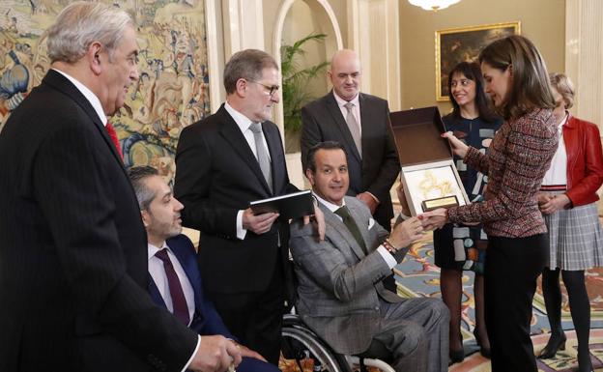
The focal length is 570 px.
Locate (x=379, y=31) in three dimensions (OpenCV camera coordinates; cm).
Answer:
(140, -279, 1025)

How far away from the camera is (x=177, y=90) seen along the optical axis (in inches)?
225

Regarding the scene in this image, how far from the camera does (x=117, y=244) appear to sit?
4.46 feet

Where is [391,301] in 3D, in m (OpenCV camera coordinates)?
(0.46, 0.58, 2.87)

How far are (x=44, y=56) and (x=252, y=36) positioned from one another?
2.92 meters

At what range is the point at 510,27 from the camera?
9836 millimetres

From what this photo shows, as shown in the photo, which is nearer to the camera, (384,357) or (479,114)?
(384,357)

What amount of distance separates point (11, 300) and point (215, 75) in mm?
5063

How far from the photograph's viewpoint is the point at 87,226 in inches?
51.1

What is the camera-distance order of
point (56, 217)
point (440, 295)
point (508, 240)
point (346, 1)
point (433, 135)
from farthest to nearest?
point (346, 1) → point (440, 295) → point (433, 135) → point (508, 240) → point (56, 217)

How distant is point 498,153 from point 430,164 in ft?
1.52

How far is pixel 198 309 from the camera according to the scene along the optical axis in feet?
7.68

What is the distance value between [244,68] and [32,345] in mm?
1658

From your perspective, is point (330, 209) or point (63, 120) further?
point (330, 209)

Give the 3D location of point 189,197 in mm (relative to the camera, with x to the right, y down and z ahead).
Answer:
(-514, 53, 2619)

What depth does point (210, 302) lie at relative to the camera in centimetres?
241

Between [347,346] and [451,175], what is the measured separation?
1016 millimetres

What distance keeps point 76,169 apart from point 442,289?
2.90 m

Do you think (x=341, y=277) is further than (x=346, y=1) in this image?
No

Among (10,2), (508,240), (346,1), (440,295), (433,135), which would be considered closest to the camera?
(508,240)

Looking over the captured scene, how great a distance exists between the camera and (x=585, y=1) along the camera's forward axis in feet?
28.9

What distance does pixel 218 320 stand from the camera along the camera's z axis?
238 cm

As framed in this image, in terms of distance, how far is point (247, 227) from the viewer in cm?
254
